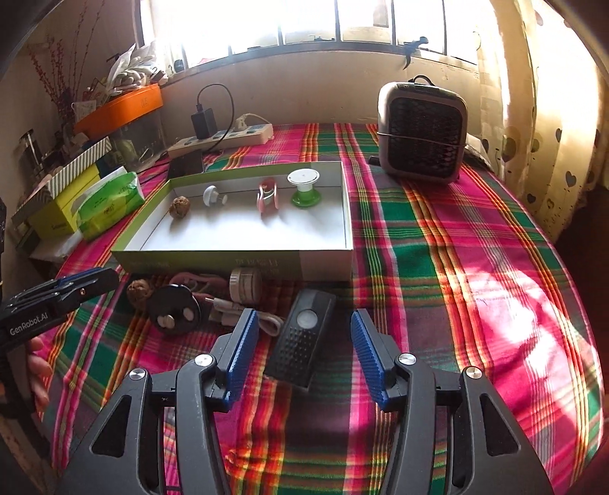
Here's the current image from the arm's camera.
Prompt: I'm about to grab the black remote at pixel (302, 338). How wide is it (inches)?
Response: I'd put it at 1.0 inches.

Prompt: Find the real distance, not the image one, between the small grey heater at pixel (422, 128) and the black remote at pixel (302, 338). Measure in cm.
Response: They're about 26.3 centimetres apart.

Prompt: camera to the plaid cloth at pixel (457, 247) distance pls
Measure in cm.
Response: That's 19.3 centimetres.

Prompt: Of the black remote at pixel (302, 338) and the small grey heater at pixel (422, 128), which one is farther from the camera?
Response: The small grey heater sits farther back.

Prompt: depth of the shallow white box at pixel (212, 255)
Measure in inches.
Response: Close to 6.7 inches.

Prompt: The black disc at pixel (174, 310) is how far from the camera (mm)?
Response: That's 153 millimetres.

